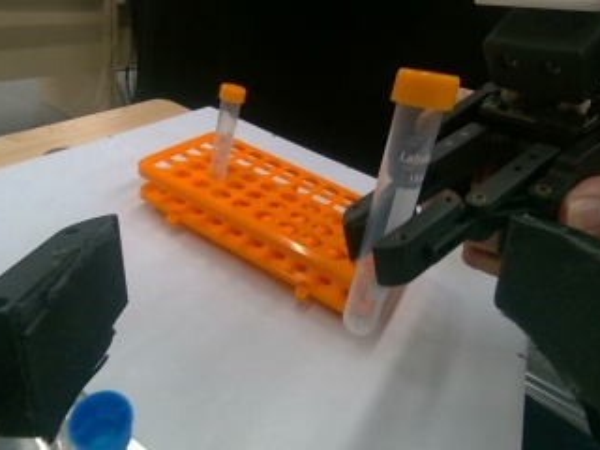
What's the depth of the blue-capped tube near (100, 422) in this frame? Tell me briefly.
Its depth is about 0.152 m.

What is the distance between the camera and the orange rack near (265, 201)? Tell me briefly.
Maybe 0.356 m.

Depth reading at the spot at pixel (242, 34)? Tell me briefly.
That's 1.245 m.

Figure out the depth difference between the spot at pixel (244, 49) and the closer spot at pixel (186, 227)
Tell me briefly.
Just about 0.887 m.

Tell me whether the orange cap near (424, 90) is closer to the camera than the spot at pixel (518, 47). (Y/N)
Y

